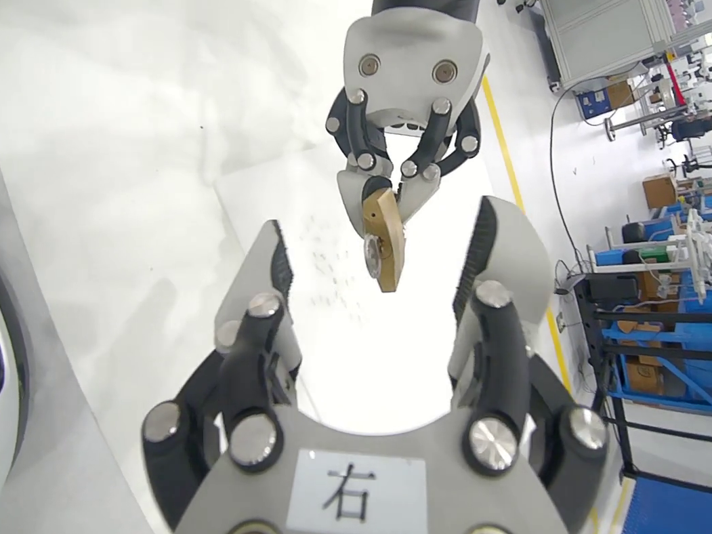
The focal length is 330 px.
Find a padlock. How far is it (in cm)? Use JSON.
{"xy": [385, 248], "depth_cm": 15.3}
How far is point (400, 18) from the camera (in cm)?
15.0
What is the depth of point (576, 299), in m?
2.40
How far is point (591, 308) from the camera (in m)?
2.13
